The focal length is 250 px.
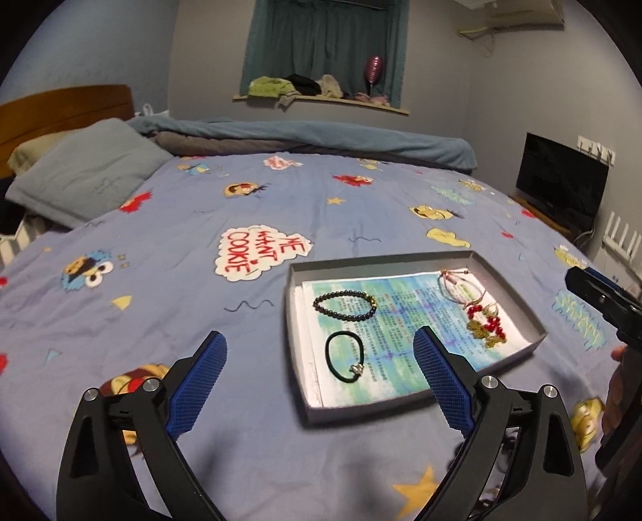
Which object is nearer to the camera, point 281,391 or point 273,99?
point 281,391

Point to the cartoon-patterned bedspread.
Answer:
(161, 281)

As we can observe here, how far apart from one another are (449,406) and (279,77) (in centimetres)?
284.1

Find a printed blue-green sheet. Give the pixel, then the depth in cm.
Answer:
[405, 317], 27.9 cm

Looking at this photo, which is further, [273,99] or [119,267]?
[273,99]

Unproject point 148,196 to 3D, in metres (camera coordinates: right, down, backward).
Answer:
(-0.456, -0.182, -0.522)

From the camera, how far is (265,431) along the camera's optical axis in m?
0.162

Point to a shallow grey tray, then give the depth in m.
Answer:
(507,302), 0.275 m

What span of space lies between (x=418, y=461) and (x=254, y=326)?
0.211m

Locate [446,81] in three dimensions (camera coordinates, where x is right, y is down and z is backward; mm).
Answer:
(1259, -1832, -1725)

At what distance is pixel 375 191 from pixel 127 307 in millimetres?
636

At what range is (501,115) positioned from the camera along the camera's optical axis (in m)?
1.393

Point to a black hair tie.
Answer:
(345,356)

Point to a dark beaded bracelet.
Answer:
(345, 305)

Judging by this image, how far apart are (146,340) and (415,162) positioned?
1.233 metres

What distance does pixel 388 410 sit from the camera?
0.182 metres

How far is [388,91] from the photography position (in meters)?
1.936

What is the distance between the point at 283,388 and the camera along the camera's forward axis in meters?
0.200

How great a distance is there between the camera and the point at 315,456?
14.7 centimetres

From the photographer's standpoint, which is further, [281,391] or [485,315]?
[485,315]

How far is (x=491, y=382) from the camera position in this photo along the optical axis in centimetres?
6.2

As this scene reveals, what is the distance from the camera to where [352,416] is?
17.2 centimetres
